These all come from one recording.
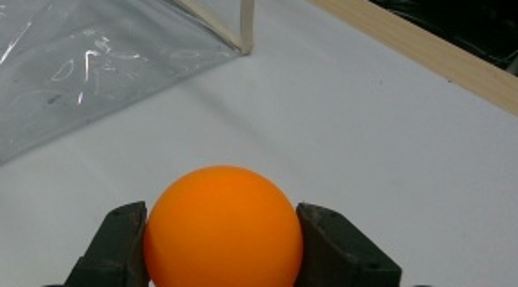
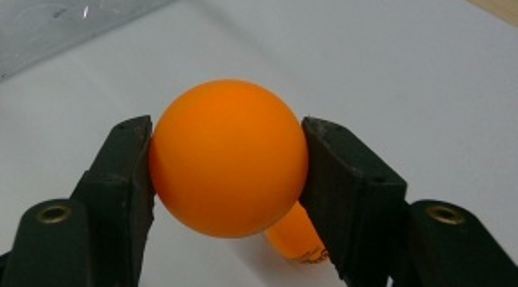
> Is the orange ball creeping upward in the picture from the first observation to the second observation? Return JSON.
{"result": "yes"}
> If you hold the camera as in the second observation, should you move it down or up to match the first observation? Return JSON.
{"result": "up"}
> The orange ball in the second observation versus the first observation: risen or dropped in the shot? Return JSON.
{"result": "risen"}
